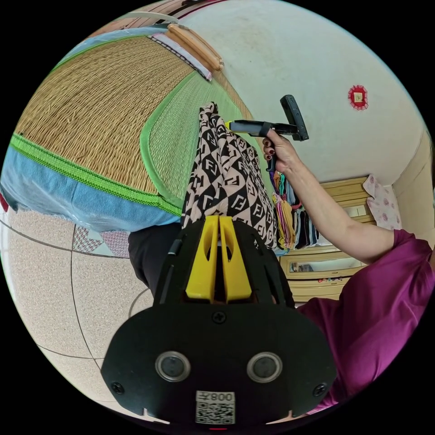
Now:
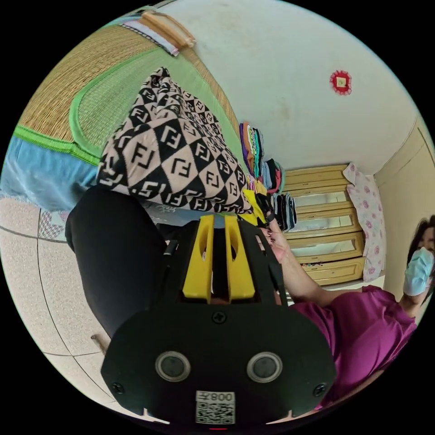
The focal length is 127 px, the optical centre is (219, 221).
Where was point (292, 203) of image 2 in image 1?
[314, 219]
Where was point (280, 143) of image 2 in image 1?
[303, 159]
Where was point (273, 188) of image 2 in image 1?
[296, 204]
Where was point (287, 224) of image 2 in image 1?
[310, 240]
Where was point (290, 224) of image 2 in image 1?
[312, 240]
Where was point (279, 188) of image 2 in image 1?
[302, 204]
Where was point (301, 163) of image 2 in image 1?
[323, 178]
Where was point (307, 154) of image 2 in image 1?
[329, 169]
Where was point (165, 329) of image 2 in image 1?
on the gripper
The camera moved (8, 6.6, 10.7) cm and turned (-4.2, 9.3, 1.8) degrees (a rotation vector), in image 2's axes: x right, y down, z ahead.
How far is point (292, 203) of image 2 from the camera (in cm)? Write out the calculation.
In image 1: (314, 219)
Lens distortion: too large to triangulate
Depth by eye ≈ 162.6 cm
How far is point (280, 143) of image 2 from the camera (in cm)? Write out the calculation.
In image 1: (303, 159)
Lens distortion: too large to triangulate
Depth by eye ≈ 149.3 cm
